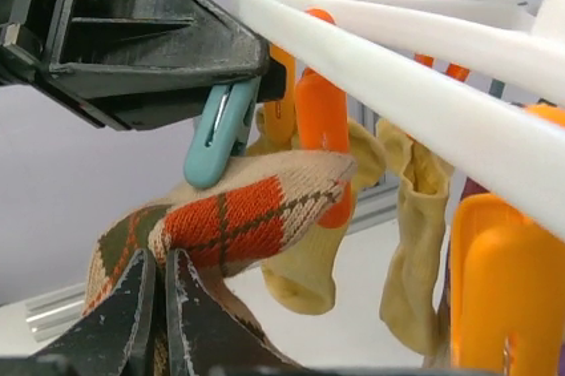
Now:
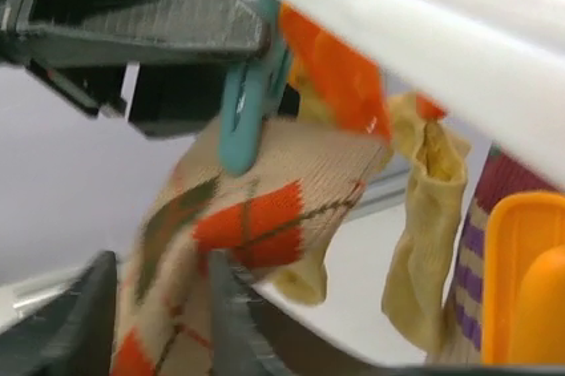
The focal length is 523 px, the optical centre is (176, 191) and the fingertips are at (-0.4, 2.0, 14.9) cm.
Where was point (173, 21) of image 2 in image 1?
[184, 50]
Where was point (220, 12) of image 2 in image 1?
[224, 39]
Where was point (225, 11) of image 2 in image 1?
[229, 38]
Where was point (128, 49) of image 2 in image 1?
[145, 78]
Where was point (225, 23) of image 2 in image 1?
[229, 48]
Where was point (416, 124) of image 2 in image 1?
[404, 143]
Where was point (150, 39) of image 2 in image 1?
[164, 67]
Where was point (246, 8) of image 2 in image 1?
[248, 33]
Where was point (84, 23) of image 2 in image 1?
[107, 58]
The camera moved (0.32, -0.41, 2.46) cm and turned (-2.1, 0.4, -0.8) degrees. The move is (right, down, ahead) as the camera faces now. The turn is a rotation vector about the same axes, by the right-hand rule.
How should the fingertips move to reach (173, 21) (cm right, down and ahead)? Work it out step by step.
Match in image 1: (184, 50)
Lens distortion: small, but there's too little parallax to triangulate reliably
Depth by eye ≈ 16.6 cm
Right of the camera = (x − centre x) × depth ÷ focal length = (173 − 176) × 16.6 ÷ 523 = -0.1 cm
Down from the camera = (y − centre y) × depth ÷ focal length = (21 − 191) × 16.6 ÷ 523 = -5.4 cm
Offset = (right, down, depth) − fingertips = (-0.1, -5.4, 16.6) − (-0.4, 2.0, 14.9) = (0.3, -7.4, 1.7) cm
Between the fingers? no
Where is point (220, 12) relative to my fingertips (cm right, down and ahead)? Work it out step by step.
Match in image 1: (224, 39)
Lens distortion: small
Without the rotation = (224, 39) rotated by (2.1, -0.4, 0.8) degrees = (223, 19)
Parallax in y = 19 − 12 = 7 px, too small to triangulate
Depth by eye ≈ 16.1 cm
Right of the camera = (x − centre x) × depth ÷ focal length = (220 − 176) × 16.1 ÷ 523 = 1.4 cm
Down from the camera = (y − centre y) × depth ÷ focal length = (12 − 191) × 16.1 ÷ 523 = -5.5 cm
Offset = (right, down, depth) − fingertips = (1.4, -5.5, 16.1) − (-0.4, 2.0, 14.9) = (1.8, -7.5, 1.2) cm
Between the fingers? no
